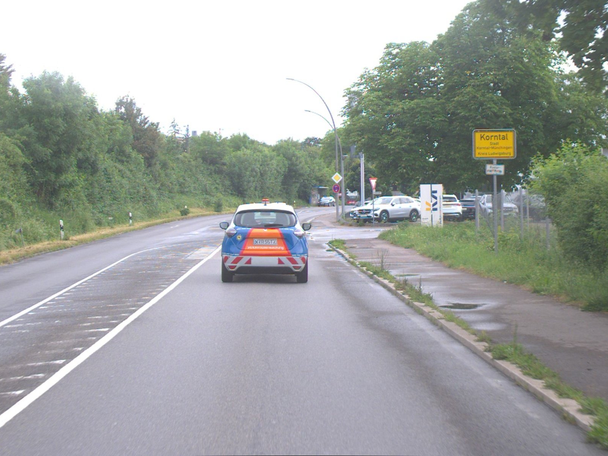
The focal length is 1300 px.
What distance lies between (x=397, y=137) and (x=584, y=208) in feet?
100

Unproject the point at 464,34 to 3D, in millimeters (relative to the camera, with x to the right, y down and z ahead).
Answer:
(6655, -7996, 54031)

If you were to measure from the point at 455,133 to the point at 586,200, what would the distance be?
106 feet

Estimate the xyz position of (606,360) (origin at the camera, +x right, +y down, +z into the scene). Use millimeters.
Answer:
(2847, 1236, 12273)

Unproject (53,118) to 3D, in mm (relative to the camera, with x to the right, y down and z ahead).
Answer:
(-13297, -5755, 68888)

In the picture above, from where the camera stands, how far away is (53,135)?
69288mm

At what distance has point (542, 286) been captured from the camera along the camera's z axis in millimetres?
21741

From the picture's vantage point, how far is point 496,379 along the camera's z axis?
11584 mm

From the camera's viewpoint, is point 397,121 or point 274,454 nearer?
point 274,454

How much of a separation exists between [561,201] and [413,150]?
92.1 feet

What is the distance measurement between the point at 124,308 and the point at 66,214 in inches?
1918

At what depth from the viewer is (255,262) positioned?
2454cm

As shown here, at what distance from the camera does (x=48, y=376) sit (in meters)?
11.8

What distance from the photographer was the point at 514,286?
2292 centimetres

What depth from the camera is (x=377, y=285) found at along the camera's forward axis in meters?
25.2

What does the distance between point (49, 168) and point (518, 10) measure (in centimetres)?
5602

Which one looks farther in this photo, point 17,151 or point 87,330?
point 17,151

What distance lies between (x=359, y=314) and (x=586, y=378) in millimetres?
7226

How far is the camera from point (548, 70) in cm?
5375

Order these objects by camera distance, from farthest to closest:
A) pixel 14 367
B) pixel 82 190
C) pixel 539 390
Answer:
pixel 82 190 > pixel 14 367 > pixel 539 390

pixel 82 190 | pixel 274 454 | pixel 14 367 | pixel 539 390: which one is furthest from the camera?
pixel 82 190

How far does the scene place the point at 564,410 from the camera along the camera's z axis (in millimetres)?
9688

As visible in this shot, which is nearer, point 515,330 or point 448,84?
point 515,330
